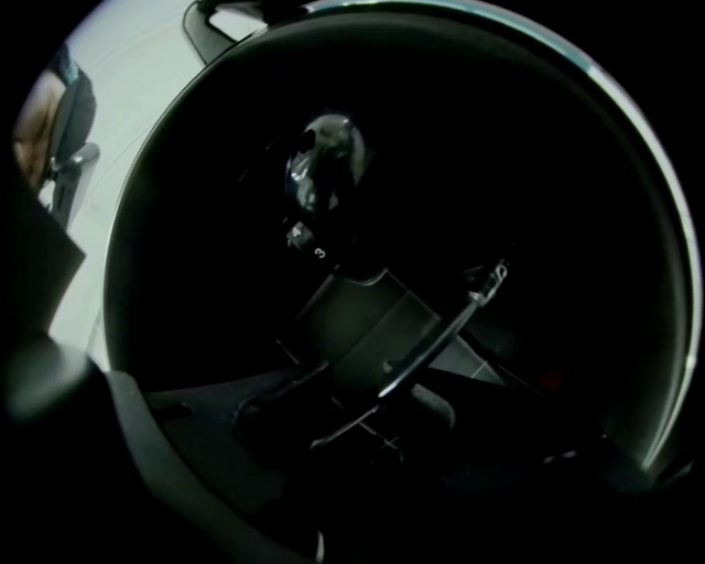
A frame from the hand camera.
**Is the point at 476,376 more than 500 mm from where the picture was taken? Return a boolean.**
false

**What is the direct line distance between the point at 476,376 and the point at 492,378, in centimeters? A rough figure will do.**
4

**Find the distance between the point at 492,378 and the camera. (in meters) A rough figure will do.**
0.24

